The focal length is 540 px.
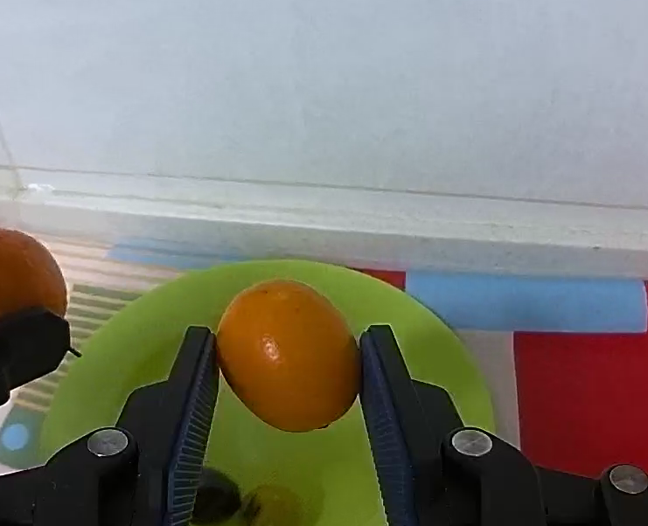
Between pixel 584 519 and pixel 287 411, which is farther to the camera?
pixel 287 411

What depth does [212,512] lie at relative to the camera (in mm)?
211

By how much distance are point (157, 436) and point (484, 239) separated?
25.1 centimetres

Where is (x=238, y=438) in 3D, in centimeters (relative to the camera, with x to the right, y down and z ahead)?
(-4.1, 8.8, 25.7)

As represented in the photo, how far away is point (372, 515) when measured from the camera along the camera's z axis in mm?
226

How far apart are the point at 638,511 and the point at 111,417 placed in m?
0.247

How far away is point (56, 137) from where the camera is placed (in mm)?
310

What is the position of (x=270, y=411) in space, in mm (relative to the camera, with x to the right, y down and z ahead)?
(-11, 32, 113)

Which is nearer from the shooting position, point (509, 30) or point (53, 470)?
point (53, 470)

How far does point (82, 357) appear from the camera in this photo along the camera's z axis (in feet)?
0.887

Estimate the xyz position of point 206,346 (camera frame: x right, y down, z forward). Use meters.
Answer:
(-0.025, 0.018, 0.114)

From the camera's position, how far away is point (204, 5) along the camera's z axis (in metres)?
0.239

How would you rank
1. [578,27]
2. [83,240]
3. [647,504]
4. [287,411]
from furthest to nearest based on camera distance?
1. [83,240]
2. [578,27]
3. [287,411]
4. [647,504]

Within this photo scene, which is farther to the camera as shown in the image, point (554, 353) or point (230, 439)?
point (554, 353)

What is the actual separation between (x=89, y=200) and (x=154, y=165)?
58 mm

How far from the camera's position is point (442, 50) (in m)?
0.241

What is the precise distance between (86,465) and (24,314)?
5.9cm

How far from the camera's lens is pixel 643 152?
0.262m

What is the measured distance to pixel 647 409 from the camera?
0.256 m

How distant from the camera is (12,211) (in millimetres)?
343

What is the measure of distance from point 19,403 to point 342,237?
0.701 feet

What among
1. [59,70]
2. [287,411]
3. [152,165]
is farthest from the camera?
[152,165]

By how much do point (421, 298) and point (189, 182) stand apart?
0.511ft
